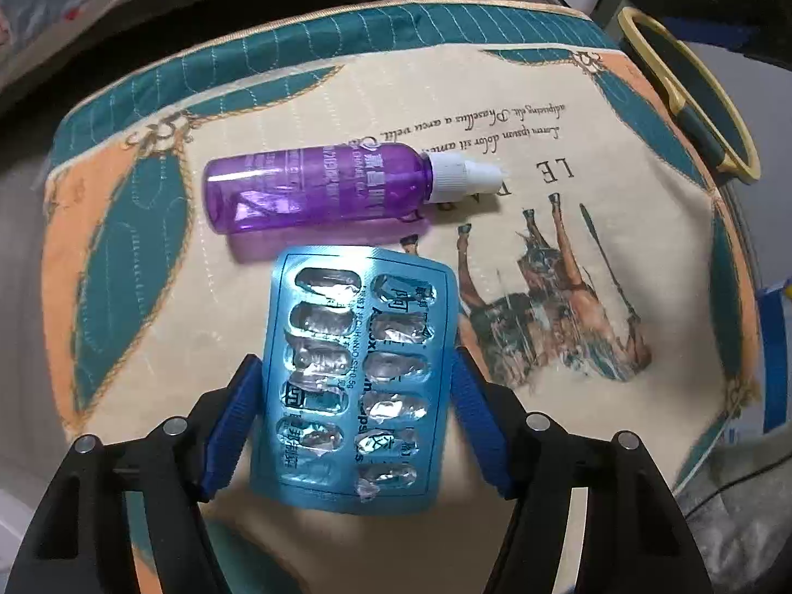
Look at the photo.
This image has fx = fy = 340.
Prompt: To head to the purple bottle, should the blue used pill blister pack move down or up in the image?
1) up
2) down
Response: 1)

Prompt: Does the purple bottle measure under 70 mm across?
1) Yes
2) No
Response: 1)

